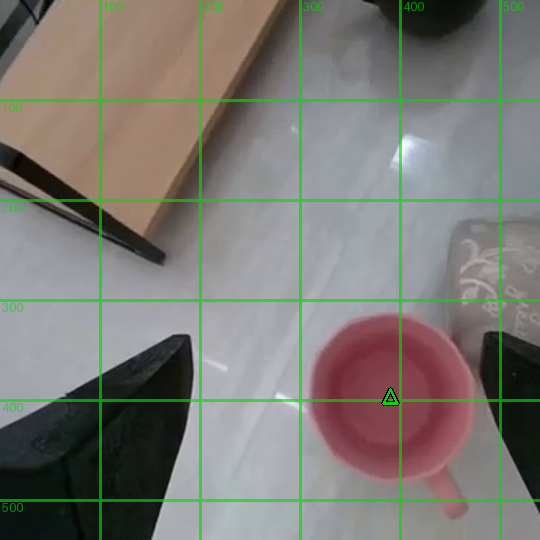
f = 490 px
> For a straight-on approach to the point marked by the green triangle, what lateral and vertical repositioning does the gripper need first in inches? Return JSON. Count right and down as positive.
{"right_in": 2.0, "down_in": 4.9}
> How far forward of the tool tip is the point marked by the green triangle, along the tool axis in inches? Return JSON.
{"value_in": 6.6}
